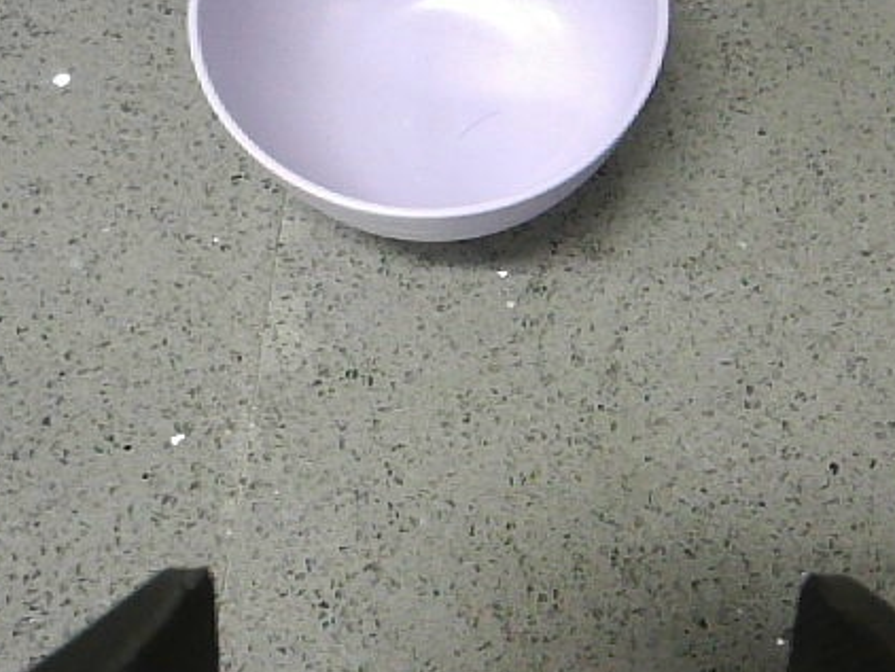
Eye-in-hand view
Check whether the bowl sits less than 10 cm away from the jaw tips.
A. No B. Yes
A
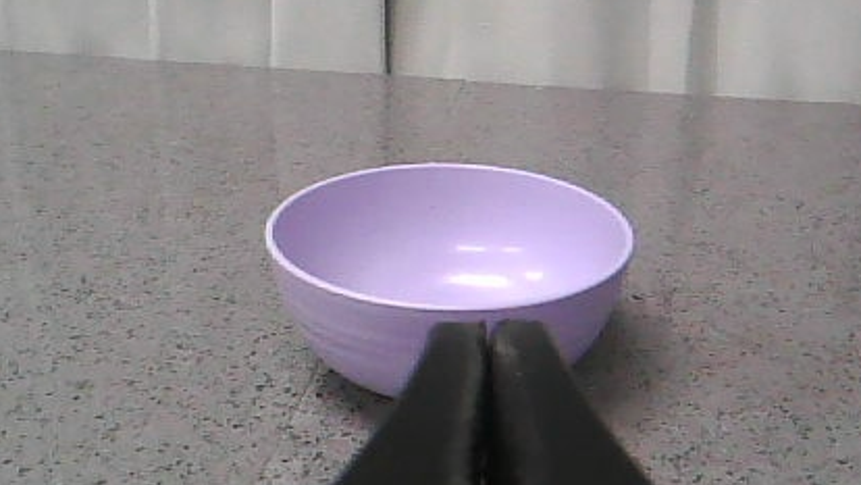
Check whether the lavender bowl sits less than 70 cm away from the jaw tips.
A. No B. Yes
B
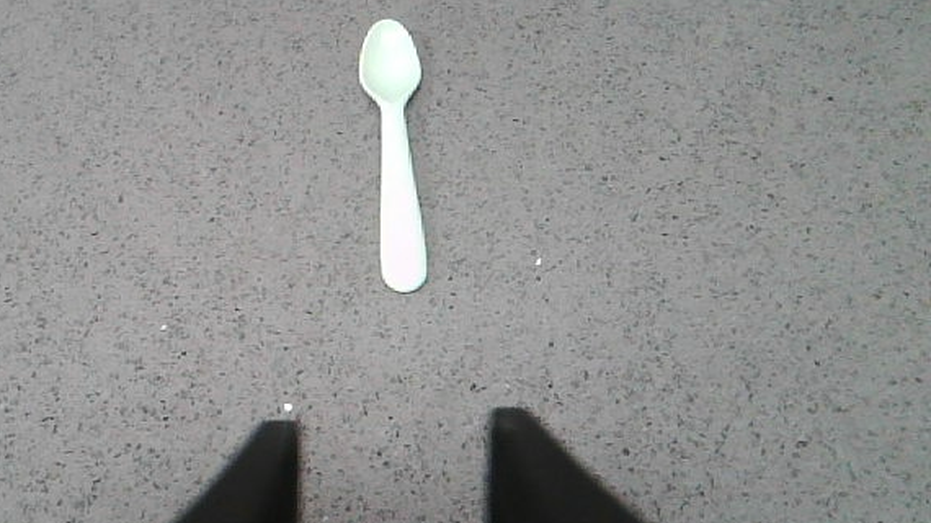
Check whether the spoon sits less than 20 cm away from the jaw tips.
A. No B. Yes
A
